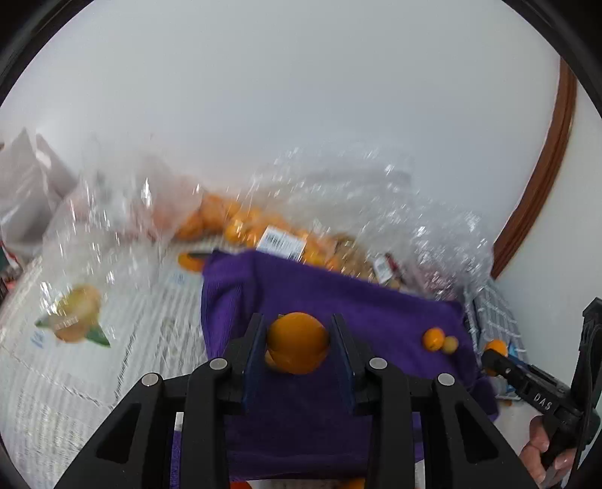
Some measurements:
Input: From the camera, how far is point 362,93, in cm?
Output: 28.0 cm
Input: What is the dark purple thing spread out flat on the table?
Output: A cloth or towel
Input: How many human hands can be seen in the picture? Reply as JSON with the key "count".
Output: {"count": 1}
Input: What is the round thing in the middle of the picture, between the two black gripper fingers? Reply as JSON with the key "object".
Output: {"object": "orange fruit"}
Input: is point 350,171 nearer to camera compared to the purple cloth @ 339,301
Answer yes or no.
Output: no
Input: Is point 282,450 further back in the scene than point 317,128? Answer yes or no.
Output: no
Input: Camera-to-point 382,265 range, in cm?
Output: 33.3 cm
